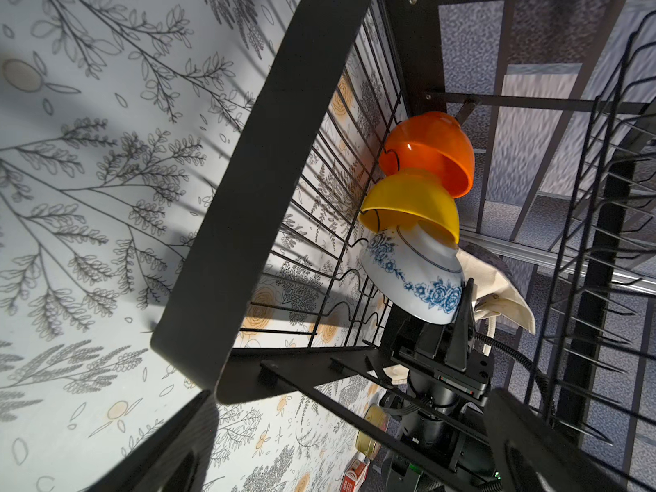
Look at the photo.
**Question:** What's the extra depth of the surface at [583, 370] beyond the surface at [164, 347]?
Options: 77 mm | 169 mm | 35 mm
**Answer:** 77 mm

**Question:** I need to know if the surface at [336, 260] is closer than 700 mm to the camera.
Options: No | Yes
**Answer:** Yes

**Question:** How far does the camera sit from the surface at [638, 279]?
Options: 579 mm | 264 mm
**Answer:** 579 mm

